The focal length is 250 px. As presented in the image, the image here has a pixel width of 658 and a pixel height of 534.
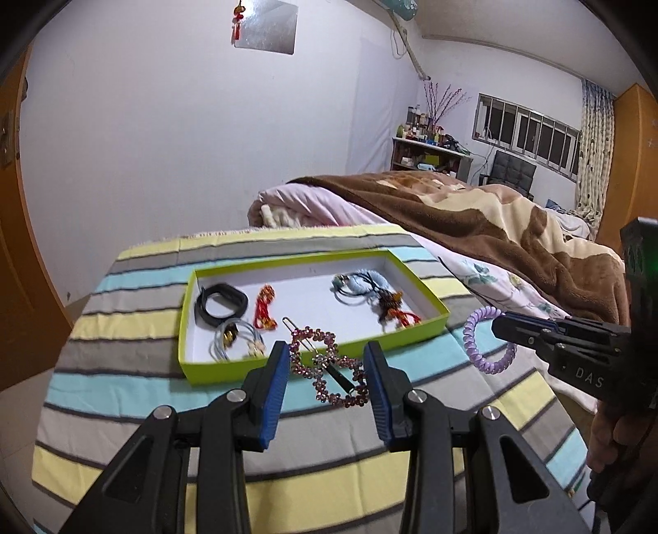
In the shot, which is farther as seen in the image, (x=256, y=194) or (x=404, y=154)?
(x=404, y=154)

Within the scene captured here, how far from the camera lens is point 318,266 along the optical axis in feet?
1.135

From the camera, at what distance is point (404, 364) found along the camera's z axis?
0.239m

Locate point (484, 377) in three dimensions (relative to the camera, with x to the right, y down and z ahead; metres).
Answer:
(0.174, 0.104, 0.222)

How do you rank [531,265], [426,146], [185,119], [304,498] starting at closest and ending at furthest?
[304,498]
[531,265]
[185,119]
[426,146]

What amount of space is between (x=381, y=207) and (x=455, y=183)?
1078mm

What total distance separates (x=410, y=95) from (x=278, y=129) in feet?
5.521

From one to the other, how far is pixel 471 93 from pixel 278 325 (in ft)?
9.294

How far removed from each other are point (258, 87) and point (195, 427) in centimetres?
149.6

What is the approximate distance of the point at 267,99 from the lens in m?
1.107

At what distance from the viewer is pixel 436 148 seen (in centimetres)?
191.8

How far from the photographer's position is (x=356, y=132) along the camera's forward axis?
1.737 m

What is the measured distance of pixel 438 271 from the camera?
15.22 inches

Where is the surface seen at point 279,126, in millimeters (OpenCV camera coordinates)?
(-267, -913, 1266)

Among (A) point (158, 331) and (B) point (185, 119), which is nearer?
(A) point (158, 331)

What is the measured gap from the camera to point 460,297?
0.332 metres

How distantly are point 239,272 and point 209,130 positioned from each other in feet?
3.632

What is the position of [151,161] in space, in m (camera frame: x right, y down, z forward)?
(-0.798, -0.554, 0.860)

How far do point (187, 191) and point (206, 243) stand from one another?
2.998 feet

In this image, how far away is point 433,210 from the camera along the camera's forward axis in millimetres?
692

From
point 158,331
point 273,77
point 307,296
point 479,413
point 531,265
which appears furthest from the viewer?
point 273,77

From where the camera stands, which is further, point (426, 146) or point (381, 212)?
point (426, 146)

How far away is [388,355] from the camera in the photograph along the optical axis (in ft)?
0.811
